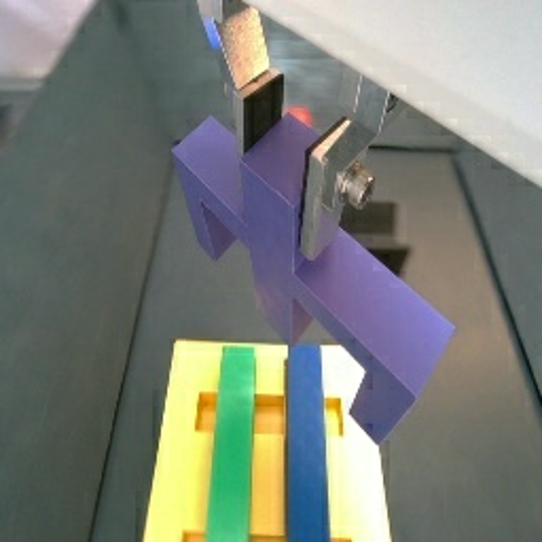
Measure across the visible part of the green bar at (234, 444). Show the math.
Physical span ≈ 3.5 cm
Endpoints: (214, 443), (250, 445)
Apparent span = √((250 − 214)² + (445 − 443)²) = 36 px
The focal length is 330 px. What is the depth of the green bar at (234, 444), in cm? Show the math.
Depth = focal length × physical span / apparent span = 330 × 3.5 / 36 = 32.1 cm
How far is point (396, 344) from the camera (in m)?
0.141
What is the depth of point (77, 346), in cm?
39.4
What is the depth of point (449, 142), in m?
0.647
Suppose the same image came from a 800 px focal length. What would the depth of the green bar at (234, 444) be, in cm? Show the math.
Depth = focal length × physical span / apparent span = 800 × 3.5 / 36 = 77.8 cm
